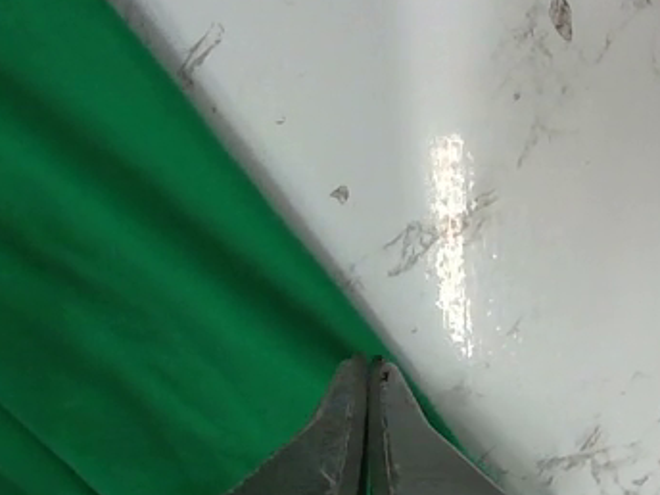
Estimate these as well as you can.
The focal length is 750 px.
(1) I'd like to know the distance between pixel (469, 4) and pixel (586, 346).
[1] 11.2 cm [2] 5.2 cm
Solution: 1
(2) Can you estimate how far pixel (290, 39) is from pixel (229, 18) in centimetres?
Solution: 1.8 cm
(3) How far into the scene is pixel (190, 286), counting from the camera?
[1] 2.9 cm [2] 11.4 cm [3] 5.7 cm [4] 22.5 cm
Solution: 4
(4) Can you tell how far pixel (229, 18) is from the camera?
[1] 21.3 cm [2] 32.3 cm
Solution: 1
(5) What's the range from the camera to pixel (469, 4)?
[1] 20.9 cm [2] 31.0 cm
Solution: 1
